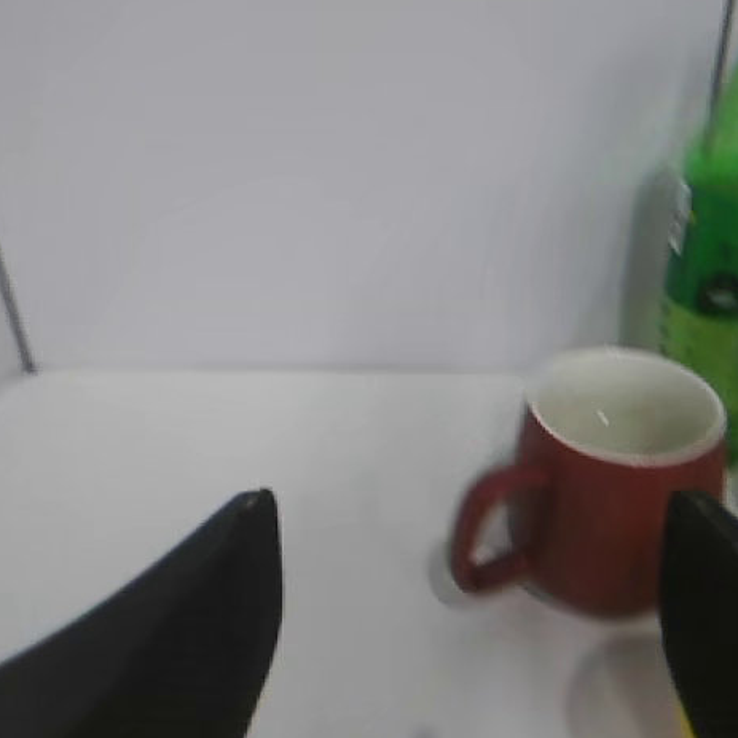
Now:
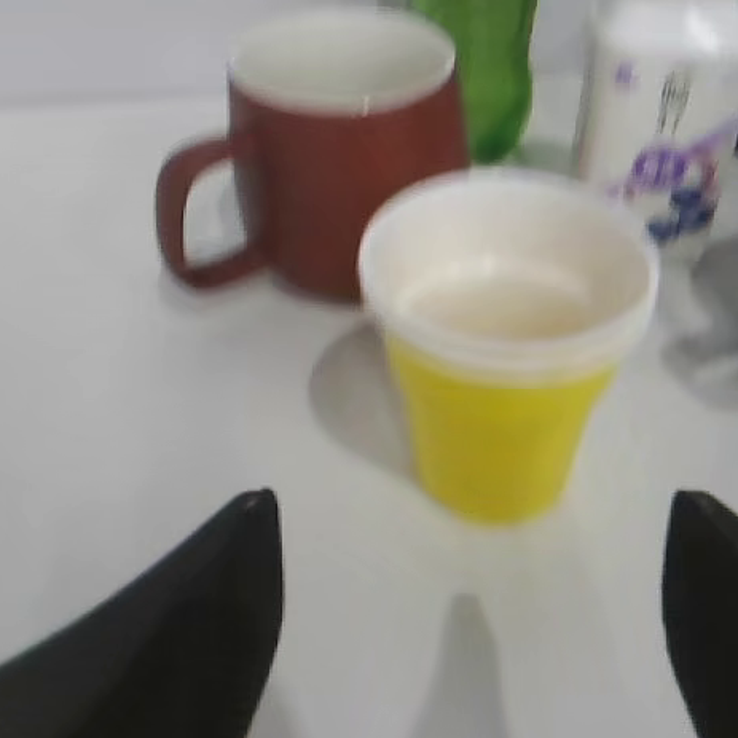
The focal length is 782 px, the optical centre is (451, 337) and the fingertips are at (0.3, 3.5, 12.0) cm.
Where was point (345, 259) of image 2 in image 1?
[608, 585]
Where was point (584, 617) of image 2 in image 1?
out of view
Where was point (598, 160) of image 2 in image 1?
out of view
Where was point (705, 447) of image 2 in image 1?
out of view
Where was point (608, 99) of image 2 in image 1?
out of view
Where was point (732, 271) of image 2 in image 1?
out of view
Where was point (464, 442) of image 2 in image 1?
out of view
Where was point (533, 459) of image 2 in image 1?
out of view
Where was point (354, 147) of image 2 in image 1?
[631, 489]
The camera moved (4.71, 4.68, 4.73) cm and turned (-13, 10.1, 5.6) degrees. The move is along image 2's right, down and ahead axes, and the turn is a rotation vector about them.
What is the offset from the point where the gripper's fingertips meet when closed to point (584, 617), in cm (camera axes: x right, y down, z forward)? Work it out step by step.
In image 1: out of view, so can't triangulate
Depth by eye ≈ 20.9 cm
Right of the camera = (x - centre x) × depth / focal length = (584 - 451) × 20.9 / 782 = 3.6 cm
Down from the camera = (y - centre y) × depth / focal length = (617 - 337) × 20.9 / 782 = 7.5 cm
Offset = (right, down, depth) - fingertips = (3.6, 7.5, 20.9) - (0.3, 3.5, 12.0) = (3.3, 4.0, 8.9) cm
Would the fingertips close on that exact spot? no
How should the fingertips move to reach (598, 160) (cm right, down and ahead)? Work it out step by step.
In image 1: out of view, so can't triangulate
Depth by eye ≈ 29.2 cm
Right of the camera = (x - centre x) × depth / focal length = (598 - 451) × 29.2 / 782 = 5.5 cm
Down from the camera = (y - centre y) × depth / focal length = (160 - 337) × 29.2 / 782 = -6.6 cm
Offset = (right, down, depth) - fingertips = (5.5, -6.6, 29.2) - (0.3, 3.5, 12.0) = (5.2, -10.1, 17.2) cm
Would the fingertips close on that exact spot? no
